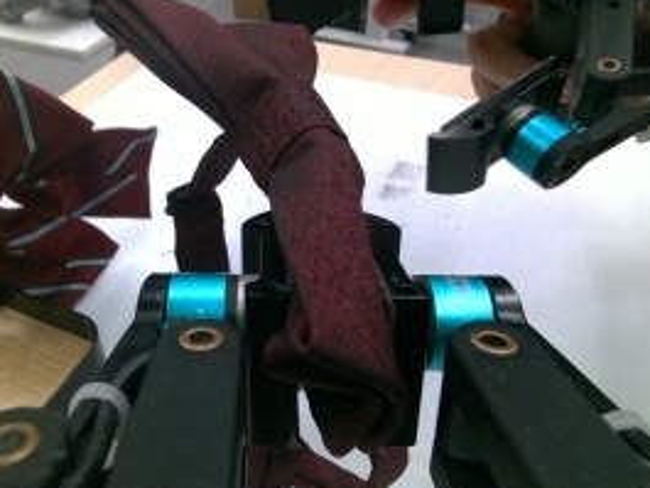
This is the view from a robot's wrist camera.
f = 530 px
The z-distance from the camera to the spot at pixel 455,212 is 39.0 centimeters.
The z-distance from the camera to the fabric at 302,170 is 8.7 centimeters.
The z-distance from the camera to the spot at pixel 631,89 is 15.3 centimeters.
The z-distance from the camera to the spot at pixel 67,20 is 210.9 centimeters.
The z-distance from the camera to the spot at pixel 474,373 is 6.9 centimeters.
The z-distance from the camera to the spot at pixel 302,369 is 8.2 centimeters.
